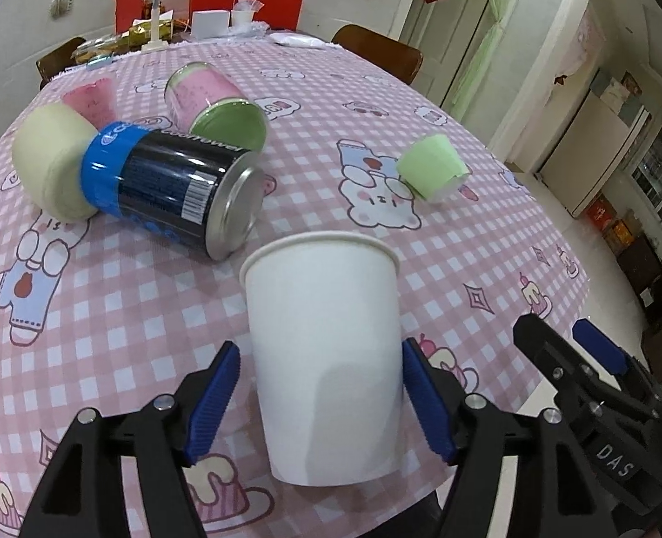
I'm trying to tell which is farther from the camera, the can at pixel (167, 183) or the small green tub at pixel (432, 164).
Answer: small green tub
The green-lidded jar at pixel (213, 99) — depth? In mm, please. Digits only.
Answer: 163
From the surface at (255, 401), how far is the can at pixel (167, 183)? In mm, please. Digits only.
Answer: 116
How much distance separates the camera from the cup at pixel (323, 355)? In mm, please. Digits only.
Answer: 91
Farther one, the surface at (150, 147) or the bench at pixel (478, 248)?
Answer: bench at pixel (478, 248)
